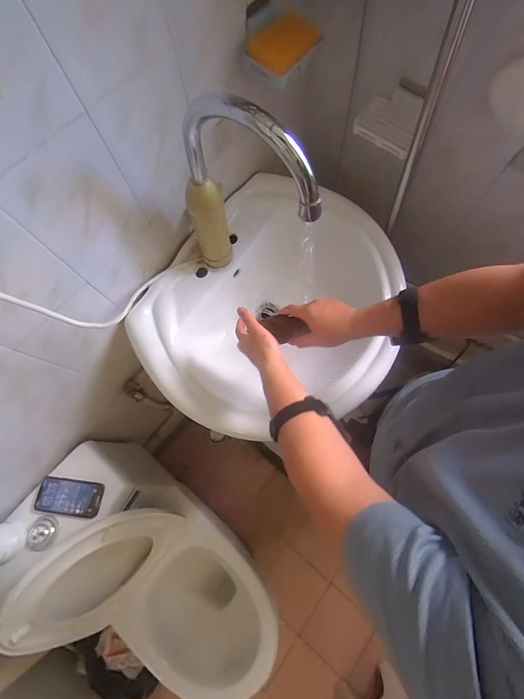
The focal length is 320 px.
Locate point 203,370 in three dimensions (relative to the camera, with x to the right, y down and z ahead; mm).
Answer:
(-122, 42, 669)

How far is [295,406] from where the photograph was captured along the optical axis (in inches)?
15.70

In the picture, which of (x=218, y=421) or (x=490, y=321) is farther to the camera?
(x=218, y=421)

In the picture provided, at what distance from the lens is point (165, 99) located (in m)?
0.438

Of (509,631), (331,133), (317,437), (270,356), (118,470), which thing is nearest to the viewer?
(509,631)

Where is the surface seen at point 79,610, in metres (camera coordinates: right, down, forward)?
(-0.418, 0.596, 0.762)

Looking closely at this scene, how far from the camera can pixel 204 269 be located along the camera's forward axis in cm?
68.1

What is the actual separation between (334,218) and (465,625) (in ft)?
2.300

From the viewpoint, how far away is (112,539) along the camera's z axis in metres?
0.709

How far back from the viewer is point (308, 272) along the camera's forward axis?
78.7 cm

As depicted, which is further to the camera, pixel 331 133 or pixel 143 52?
pixel 331 133

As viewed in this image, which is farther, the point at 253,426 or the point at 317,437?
the point at 253,426

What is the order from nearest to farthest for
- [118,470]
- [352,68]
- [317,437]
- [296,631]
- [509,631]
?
[509,631]
[317,437]
[352,68]
[118,470]
[296,631]

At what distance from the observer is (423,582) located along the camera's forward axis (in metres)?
0.208

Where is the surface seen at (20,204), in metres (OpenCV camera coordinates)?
(-0.290, -0.175, 0.374)

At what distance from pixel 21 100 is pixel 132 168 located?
0.562 feet

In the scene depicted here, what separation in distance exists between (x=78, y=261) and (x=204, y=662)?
1068 mm

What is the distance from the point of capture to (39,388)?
0.589 meters

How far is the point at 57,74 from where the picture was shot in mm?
321

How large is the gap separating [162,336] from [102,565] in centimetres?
59.3

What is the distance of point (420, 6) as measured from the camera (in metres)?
0.517

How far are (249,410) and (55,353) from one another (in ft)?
1.206

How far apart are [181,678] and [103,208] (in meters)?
1.128
